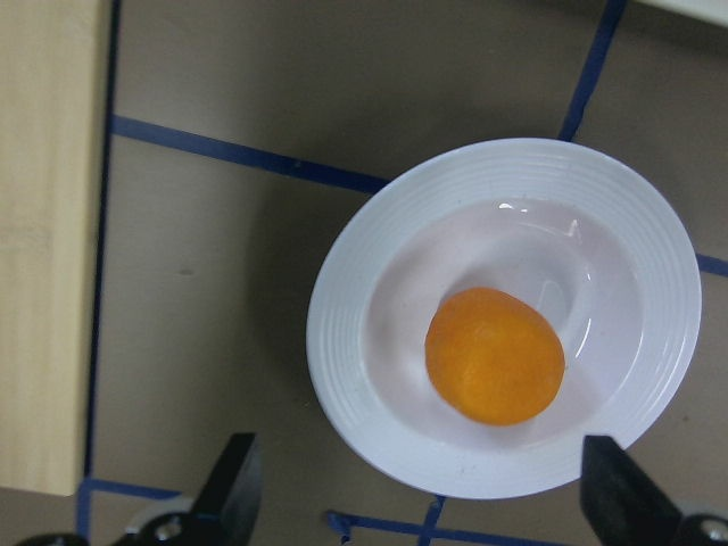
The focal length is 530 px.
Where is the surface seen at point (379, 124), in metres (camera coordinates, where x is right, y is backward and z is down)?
(0.008, -0.329, -0.094)

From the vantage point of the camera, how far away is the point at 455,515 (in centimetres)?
43.5

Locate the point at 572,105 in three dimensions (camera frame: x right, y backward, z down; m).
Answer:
(0.129, -0.330, -0.107)

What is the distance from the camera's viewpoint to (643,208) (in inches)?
12.67

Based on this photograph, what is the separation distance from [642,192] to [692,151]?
0.063 metres

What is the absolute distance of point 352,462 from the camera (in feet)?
1.354

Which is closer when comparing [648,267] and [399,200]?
[399,200]

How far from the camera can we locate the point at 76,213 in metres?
0.330

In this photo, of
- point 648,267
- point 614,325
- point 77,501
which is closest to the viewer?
point 648,267

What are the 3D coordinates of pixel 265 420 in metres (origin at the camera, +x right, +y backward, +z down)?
(-0.076, -0.394, 0.108)

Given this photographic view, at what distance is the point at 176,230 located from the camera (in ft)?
1.112

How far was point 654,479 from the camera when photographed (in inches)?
17.13

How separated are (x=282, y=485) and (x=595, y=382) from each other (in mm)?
249

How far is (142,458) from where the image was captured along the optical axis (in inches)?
15.55

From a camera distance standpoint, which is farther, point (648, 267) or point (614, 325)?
point (614, 325)

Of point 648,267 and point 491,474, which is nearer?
point 648,267

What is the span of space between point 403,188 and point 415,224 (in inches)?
0.92

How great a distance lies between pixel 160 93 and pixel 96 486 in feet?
0.977

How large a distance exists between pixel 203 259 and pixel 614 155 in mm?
278

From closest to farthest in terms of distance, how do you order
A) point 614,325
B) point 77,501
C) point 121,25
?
point 121,25, point 614,325, point 77,501

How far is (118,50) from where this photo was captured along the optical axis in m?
0.305

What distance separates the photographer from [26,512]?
413 mm

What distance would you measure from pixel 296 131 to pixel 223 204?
0.066m
